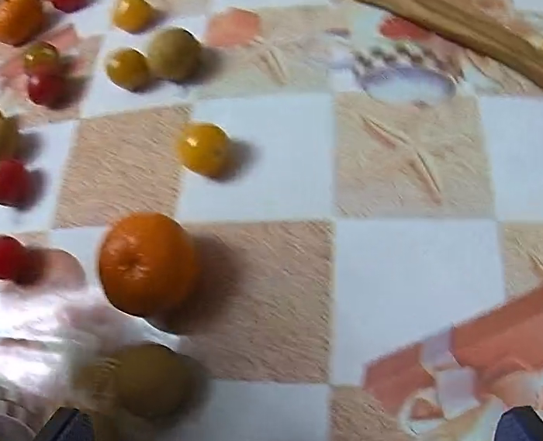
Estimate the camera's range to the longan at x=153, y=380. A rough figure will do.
16 centimeters.
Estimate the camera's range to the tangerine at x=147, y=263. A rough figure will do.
16 centimeters.
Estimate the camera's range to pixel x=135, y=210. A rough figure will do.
21 centimeters.
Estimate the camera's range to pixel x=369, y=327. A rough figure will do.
17 centimeters.
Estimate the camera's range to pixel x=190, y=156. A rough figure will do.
20 centimeters.
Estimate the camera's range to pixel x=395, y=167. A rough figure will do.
19 centimeters.
